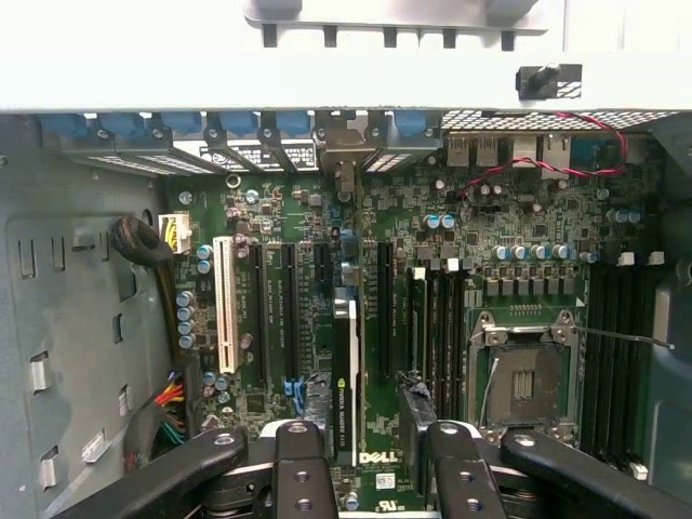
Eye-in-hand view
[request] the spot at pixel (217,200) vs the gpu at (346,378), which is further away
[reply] My answer is the spot at pixel (217,200).
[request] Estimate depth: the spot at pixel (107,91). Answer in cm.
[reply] About 11.8 cm.
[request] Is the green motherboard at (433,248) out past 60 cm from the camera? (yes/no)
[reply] no
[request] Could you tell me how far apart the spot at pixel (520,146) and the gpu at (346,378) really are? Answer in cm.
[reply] My estimate is 16.4 cm.
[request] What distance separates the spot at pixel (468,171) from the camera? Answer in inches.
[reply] 10.7 in or so.
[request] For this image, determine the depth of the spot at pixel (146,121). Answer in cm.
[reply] I'd estimate 15.6 cm.
